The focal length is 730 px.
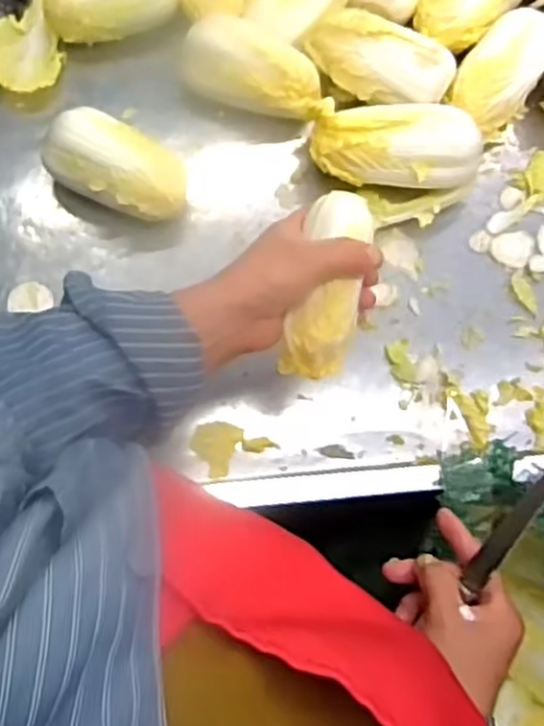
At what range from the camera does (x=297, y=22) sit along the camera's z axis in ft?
2.197

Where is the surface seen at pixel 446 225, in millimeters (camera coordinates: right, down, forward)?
(157, -127, 671)

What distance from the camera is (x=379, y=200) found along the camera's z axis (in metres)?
0.665

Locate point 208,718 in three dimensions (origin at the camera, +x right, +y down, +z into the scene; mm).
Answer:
(-20, 105, 235)

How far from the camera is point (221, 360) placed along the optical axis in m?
0.451

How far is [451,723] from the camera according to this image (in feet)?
1.002

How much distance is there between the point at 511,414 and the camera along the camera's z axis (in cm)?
62.7

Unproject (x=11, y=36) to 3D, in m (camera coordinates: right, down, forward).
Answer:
(-0.250, -0.314, 0.644)

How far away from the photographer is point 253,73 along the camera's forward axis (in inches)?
24.61

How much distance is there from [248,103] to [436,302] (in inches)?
9.59

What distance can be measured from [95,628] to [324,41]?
58.2 cm

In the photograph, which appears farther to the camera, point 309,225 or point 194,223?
point 194,223

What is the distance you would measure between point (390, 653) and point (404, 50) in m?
0.505

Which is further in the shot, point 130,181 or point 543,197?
point 543,197

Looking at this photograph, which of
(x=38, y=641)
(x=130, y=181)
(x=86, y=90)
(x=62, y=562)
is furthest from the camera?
(x=86, y=90)

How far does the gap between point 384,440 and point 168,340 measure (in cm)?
25.5

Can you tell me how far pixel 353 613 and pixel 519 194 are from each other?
48.9 cm

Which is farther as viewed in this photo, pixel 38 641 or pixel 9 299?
pixel 9 299

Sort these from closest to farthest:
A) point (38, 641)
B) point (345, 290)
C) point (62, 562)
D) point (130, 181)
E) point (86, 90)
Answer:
1. point (38, 641)
2. point (62, 562)
3. point (345, 290)
4. point (130, 181)
5. point (86, 90)

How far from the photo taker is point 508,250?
66.5cm

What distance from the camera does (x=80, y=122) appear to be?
0.583 m

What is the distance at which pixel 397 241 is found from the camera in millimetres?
666

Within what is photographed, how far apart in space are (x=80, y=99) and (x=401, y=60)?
0.301m
